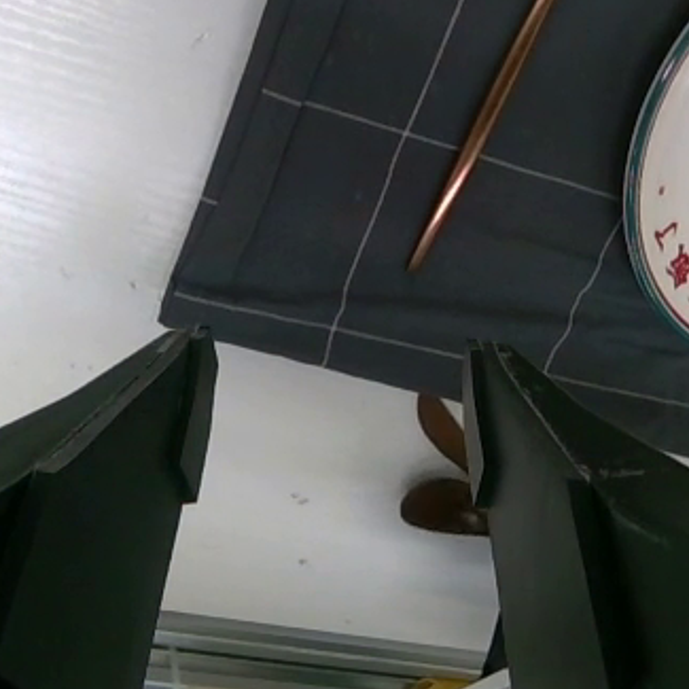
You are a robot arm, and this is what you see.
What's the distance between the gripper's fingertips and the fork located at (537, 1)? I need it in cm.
18.9 cm.
